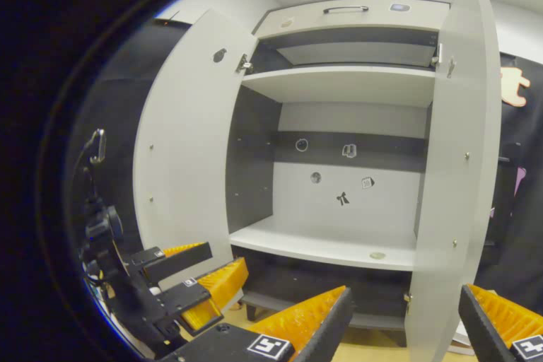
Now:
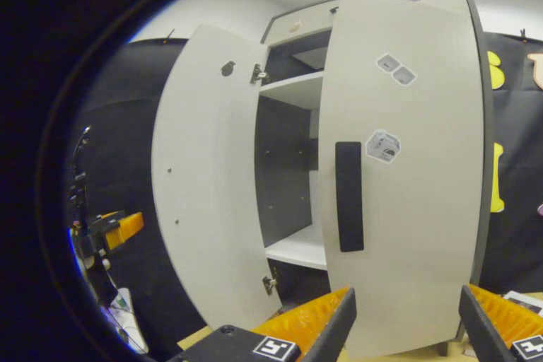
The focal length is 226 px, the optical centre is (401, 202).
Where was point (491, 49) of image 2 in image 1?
hidden
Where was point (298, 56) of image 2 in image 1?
[281, 51]
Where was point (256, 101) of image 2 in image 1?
[237, 90]
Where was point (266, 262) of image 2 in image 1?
[229, 249]
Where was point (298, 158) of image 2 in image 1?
[266, 149]
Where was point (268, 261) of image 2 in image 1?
[232, 247]
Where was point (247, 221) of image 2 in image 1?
[215, 206]
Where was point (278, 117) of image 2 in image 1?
[253, 108]
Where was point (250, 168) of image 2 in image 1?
[223, 154]
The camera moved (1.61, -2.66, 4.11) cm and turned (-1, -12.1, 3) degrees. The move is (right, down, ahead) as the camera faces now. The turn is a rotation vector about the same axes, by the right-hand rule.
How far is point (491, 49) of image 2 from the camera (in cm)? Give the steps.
Same point in image 1: hidden, so can't triangulate
Depth by eye ≈ 72.8 cm
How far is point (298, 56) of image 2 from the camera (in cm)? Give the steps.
Same point in image 1: (281, 51)
Lens distortion: too large to triangulate
Depth by eye ≈ 48.8 cm
